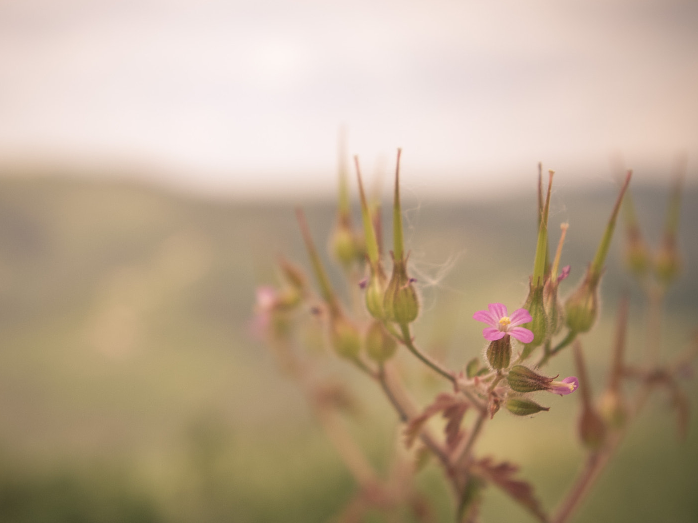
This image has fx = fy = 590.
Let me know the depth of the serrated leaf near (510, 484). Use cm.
10.2 centimeters
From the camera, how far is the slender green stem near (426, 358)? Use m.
0.092 meters
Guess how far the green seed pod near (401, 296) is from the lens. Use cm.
8.8 centimeters
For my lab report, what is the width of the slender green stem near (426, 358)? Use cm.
0.1 centimeters
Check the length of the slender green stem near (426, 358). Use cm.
1.3 centimeters
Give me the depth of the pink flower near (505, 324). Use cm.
8.6 centimeters
